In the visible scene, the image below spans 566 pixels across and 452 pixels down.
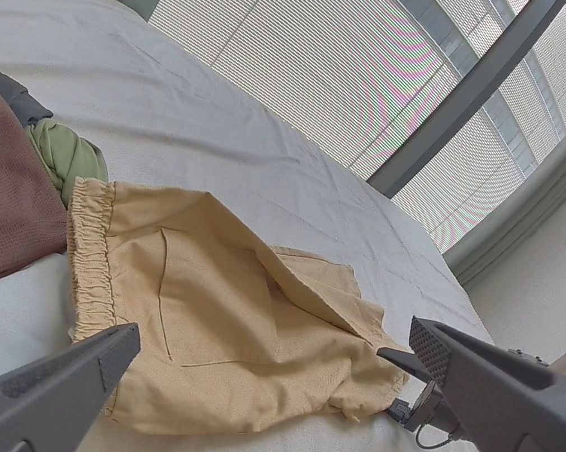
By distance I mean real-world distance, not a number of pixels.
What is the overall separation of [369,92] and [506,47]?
30.35 inches

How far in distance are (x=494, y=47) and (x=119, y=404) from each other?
1.787 meters

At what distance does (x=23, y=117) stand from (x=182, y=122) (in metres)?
0.331

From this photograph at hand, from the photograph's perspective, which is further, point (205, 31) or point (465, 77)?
point (465, 77)

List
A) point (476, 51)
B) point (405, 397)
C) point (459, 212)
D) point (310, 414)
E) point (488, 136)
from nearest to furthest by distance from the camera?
point (310, 414) < point (405, 397) < point (476, 51) < point (488, 136) < point (459, 212)

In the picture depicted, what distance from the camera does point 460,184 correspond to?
58.43 inches

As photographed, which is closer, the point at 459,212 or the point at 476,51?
the point at 476,51

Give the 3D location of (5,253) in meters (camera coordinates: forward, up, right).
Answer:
(0.150, -0.026, -0.188)

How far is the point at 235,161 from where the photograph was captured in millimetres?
556

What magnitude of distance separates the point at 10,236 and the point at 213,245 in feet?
0.579

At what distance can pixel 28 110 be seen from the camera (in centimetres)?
20.7

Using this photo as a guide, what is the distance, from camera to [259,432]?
246mm

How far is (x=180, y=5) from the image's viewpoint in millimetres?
877

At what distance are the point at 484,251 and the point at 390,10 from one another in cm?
153.1

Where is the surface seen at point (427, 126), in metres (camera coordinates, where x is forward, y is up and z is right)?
(1.336, 0.488, 0.742)

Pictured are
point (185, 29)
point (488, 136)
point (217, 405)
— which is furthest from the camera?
point (488, 136)

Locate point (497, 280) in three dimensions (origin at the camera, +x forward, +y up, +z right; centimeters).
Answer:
(171.6, -40.9, 144.0)

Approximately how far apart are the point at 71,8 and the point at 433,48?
1414mm

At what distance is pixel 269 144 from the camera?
30.00 inches

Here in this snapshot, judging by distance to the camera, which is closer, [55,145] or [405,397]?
[55,145]

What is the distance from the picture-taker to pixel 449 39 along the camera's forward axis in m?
1.080

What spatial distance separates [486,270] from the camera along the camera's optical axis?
178.1 cm

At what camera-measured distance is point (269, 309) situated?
31.5 centimetres
